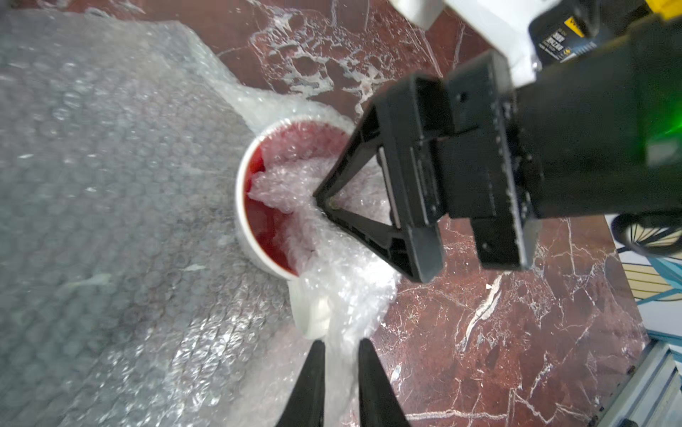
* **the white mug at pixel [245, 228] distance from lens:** 4.1 inches
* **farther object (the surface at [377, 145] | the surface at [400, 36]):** the surface at [400, 36]
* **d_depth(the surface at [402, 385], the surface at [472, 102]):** 5.5 inches
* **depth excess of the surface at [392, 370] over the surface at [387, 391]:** 5.7 inches
